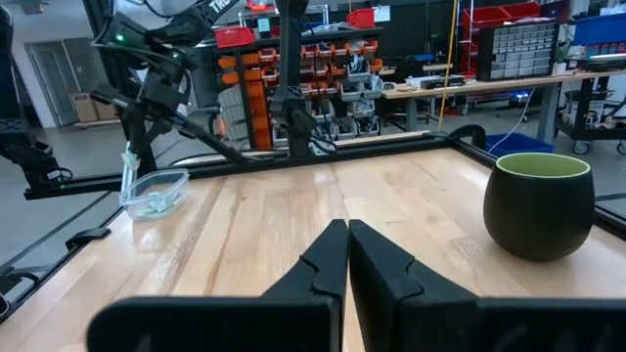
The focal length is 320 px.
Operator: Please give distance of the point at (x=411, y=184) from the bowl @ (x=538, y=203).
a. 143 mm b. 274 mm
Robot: b.
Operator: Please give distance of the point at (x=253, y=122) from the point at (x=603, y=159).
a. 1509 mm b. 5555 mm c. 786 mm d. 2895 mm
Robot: d.
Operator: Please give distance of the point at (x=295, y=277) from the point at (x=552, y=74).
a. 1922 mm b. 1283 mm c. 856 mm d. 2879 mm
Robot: d.
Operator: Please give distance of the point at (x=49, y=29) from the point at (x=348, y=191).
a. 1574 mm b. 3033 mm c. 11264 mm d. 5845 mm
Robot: d.
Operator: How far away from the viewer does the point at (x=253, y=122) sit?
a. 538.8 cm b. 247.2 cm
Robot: b.
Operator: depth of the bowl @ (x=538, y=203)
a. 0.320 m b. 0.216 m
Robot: a.
